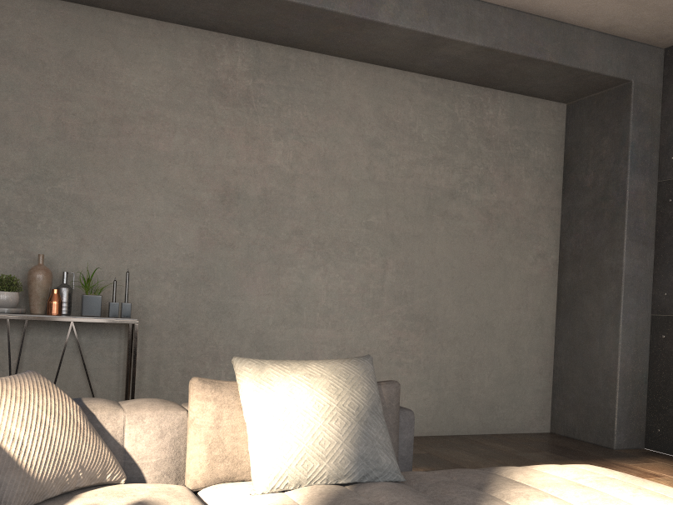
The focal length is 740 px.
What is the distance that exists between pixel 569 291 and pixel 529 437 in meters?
1.24

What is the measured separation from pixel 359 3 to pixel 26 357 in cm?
299

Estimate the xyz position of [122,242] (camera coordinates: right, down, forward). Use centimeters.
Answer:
(-137, -6, 478)

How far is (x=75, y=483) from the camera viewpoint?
2078 mm

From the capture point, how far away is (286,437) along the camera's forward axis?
231 cm

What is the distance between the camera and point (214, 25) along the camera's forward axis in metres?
4.97

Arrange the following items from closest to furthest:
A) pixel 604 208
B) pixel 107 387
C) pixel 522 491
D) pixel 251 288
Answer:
1. pixel 522 491
2. pixel 107 387
3. pixel 251 288
4. pixel 604 208

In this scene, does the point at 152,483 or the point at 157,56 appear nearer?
the point at 152,483

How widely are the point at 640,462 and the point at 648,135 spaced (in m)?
2.43

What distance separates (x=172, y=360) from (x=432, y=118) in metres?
2.65

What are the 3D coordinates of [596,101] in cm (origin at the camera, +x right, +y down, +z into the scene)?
(207, -120, 587)

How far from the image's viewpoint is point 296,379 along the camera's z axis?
8.08ft

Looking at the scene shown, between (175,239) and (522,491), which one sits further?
(175,239)

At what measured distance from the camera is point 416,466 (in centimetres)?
444

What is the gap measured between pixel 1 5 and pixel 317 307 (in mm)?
2721

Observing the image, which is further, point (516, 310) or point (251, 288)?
point (516, 310)

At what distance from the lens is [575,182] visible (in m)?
6.00

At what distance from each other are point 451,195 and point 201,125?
1979 millimetres

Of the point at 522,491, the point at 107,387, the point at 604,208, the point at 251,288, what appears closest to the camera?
the point at 522,491

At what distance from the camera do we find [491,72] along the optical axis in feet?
18.2

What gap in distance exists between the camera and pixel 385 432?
246 centimetres

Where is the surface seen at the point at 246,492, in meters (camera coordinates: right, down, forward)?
(-0.28, 0.75, 2.27)

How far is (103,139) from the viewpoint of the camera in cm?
477
